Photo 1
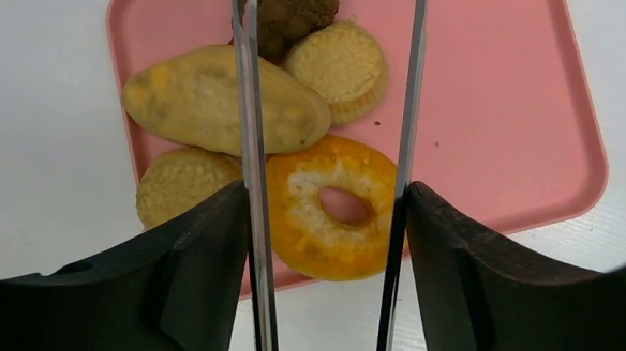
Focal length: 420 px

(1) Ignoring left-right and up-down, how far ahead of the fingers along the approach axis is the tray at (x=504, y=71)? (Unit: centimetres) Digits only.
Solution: 13.9
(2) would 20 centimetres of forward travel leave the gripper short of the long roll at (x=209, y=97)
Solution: No.
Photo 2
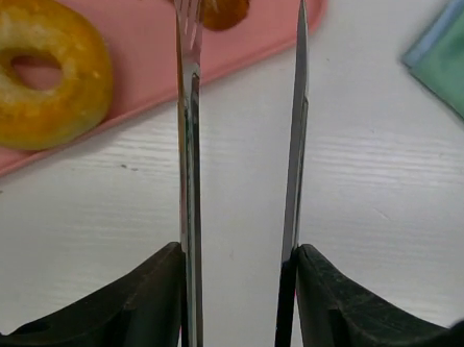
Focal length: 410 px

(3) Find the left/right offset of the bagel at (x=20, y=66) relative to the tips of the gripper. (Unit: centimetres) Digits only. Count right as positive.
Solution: -13.6
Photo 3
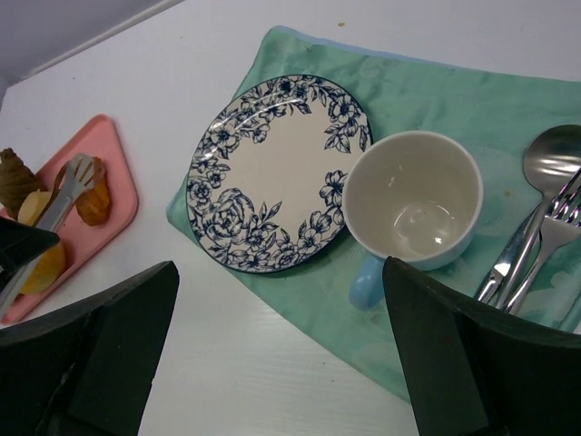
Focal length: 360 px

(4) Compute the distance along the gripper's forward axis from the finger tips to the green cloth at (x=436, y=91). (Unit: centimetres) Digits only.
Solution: 21.5
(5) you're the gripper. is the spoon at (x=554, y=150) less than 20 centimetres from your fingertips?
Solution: No.
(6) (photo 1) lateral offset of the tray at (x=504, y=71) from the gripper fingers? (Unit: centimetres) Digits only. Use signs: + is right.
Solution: +11.7
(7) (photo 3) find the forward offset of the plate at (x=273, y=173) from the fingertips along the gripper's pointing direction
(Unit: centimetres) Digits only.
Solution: 19.9
